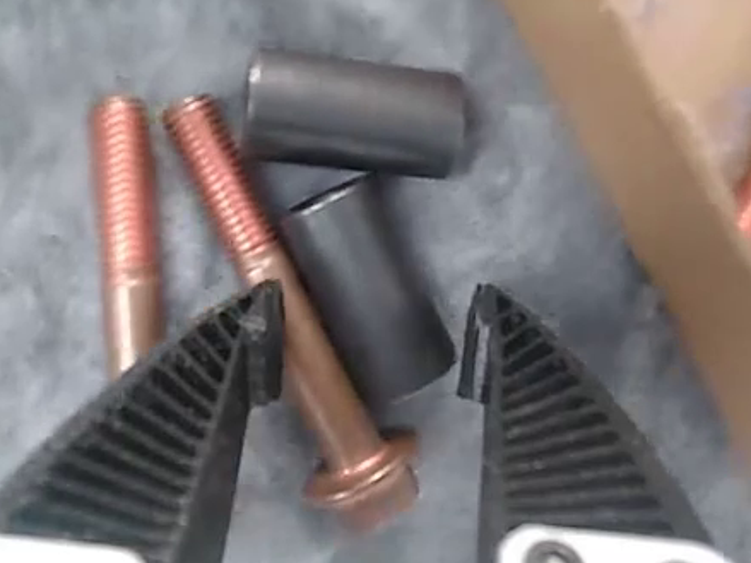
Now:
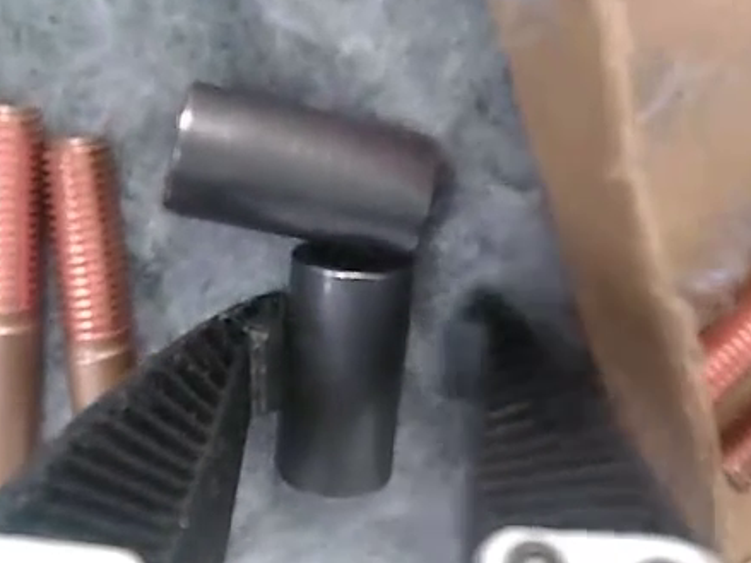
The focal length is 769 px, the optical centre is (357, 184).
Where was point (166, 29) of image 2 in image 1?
[223, 22]
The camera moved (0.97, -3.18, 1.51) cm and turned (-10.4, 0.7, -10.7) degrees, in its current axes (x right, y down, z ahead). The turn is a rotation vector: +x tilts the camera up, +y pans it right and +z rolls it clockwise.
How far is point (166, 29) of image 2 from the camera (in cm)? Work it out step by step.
In image 1: (223, 22)
Lens distortion: small
With the camera's turn undone = (223, 22) rotated by (10.4, -0.7, 10.7) degrees = (253, -156)
Disparity in y = -156 − 29 = -185 px
Pixels from centre = -156 − 184 = -340 px
Depth = (focal length × move down − pixels from centre × move ahead) ÷ disparity = (769 × (-3.18) − (-340) × 1.51) ÷ (-185) = (-2445.42 − (-513.4)) ÷ (-185) = -1932.02 ÷ (-185) = 10.4 cm
